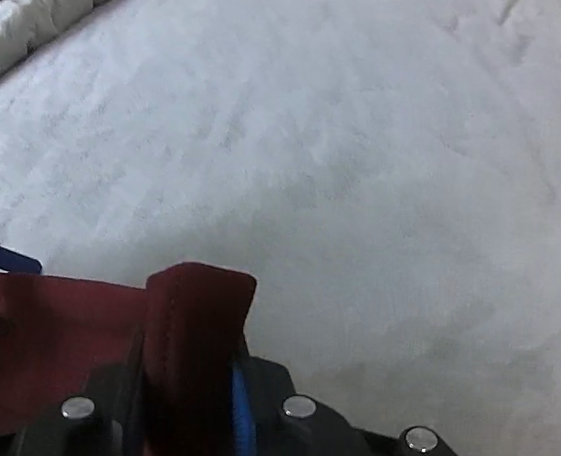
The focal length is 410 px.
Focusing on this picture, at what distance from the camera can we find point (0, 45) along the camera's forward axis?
622 millimetres

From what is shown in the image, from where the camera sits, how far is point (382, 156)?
11.96 inches

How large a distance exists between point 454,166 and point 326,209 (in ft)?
0.340

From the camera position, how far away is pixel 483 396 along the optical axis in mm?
183

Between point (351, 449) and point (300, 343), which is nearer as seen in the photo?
point (351, 449)

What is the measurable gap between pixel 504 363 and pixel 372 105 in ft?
0.781

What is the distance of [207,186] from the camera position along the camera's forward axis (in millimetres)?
330

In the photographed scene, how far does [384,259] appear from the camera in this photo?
0.249m

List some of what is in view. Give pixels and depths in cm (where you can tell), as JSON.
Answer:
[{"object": "bed", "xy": [384, 131], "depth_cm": 32.0}, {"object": "pants", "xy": [199, 322]}]

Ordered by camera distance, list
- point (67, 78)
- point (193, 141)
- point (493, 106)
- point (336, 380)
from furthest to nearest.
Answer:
point (67, 78), point (193, 141), point (493, 106), point (336, 380)

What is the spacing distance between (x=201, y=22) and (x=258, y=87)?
0.785 feet

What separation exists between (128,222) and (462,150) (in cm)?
28.0

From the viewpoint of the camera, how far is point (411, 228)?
25.8 cm

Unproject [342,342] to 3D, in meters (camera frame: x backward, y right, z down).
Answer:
(-0.222, 0.037, 0.063)

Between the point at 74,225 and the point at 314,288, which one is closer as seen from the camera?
the point at 314,288

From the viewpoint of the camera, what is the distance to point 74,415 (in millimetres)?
66

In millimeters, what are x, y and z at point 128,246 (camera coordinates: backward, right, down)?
(-308, -121, 15)

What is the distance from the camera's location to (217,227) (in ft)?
0.981
